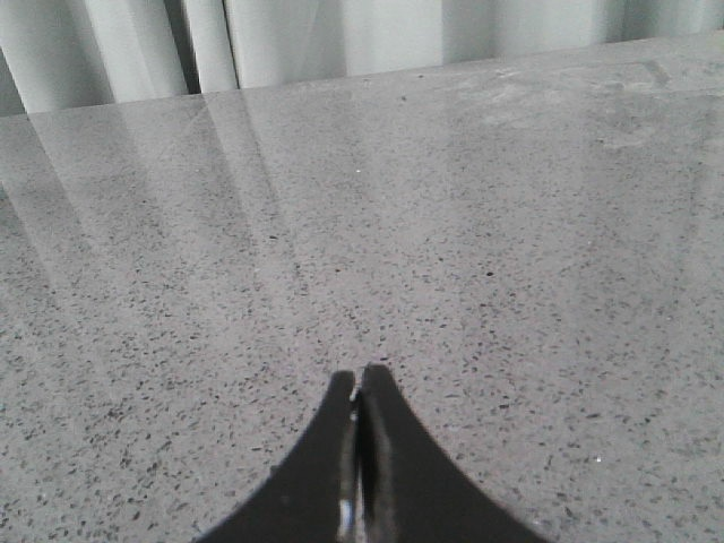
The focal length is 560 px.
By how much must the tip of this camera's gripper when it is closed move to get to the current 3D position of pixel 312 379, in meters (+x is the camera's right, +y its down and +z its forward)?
(-0.021, 0.015, 0.101)

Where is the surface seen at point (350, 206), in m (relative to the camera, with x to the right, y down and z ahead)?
(-0.005, -0.032, 0.345)

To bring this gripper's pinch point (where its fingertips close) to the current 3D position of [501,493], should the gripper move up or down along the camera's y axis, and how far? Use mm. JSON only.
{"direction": "down", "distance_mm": 38}

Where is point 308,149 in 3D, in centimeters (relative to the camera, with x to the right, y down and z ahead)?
(-3.9, -8.5, 43.9)

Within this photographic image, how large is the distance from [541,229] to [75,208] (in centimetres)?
31.2

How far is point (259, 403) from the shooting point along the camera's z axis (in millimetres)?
210

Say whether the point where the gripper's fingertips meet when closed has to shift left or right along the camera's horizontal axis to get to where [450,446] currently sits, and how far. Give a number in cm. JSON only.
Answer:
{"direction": "right", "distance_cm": 2.7}

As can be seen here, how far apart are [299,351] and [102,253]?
0.539 feet

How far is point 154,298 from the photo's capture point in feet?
0.92

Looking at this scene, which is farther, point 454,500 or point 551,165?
point 551,165

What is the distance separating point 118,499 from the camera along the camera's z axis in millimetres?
182

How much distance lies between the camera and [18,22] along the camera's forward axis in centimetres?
60.5

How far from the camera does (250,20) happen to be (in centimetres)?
58.9

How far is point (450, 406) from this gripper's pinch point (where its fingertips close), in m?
0.09

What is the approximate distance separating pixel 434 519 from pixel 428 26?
23.75 inches

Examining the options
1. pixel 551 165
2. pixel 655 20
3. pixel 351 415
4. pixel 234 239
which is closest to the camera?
pixel 351 415

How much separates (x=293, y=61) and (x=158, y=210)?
315 millimetres

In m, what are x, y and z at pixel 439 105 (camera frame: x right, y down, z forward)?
(0.072, -0.135, 0.493)

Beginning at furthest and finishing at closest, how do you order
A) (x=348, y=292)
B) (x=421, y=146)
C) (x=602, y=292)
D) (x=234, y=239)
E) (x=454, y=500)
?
(x=421, y=146) > (x=234, y=239) > (x=348, y=292) > (x=602, y=292) > (x=454, y=500)

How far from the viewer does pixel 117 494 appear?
0.600ft

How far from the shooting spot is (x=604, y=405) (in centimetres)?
19.0

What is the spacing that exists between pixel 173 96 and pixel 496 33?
1.193ft

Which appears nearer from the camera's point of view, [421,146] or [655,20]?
[421,146]

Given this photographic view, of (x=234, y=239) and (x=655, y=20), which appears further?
(x=655, y=20)

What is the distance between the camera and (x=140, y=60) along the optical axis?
61.6cm

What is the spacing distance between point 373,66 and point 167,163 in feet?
0.92

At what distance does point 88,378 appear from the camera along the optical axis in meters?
0.23
